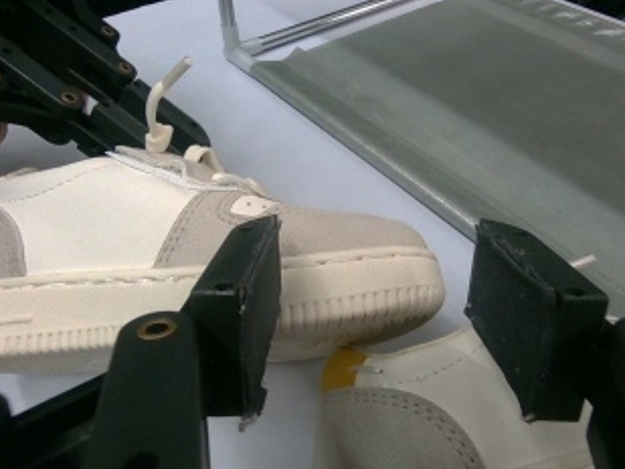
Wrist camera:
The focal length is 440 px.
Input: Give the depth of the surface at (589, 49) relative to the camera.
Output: About 0.325 meters from the camera.
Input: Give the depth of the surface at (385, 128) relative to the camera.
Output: About 0.266 meters from the camera.
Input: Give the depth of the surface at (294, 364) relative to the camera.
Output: About 0.173 meters from the camera.
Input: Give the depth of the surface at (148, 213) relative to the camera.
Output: About 0.133 meters from the camera.
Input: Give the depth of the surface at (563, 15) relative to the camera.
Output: About 0.363 meters from the camera.
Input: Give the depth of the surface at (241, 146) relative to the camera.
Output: About 0.262 meters from the camera.
